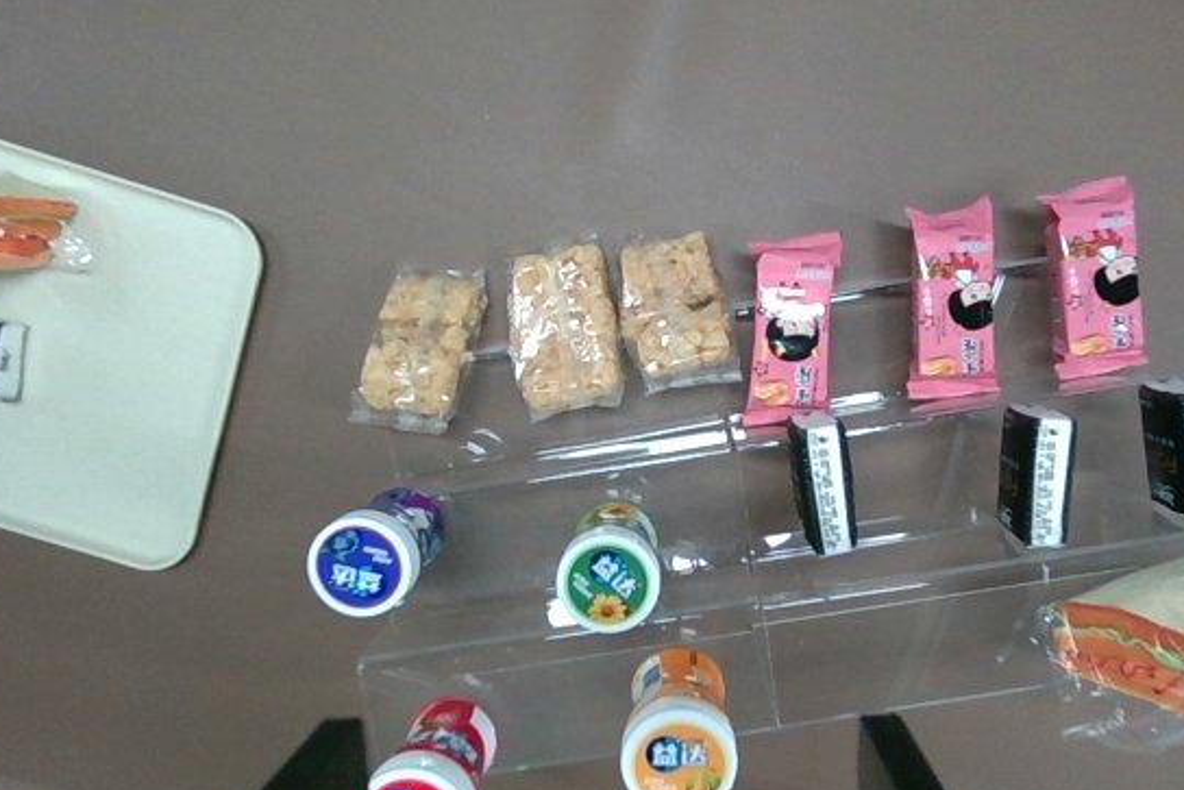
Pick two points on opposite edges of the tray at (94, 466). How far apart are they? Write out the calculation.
True size ≈ 26.6 cm
Edges: (33, 536), (120, 178)
Size in pixels = √((120 − 33)² + (536 − 178)²) = 368 px
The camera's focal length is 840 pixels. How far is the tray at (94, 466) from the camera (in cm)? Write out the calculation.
Depth = focal length × true size / size in pixels = 840 × 26.6 / 368 = 60.7 cm
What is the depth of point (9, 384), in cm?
57.9
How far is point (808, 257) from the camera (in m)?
0.52
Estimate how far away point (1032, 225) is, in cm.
58.1
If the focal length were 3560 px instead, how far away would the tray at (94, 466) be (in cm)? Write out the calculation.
Depth = focal length × true size / size in pixels = 3560 × 26.6 / 368 = 257.3 cm
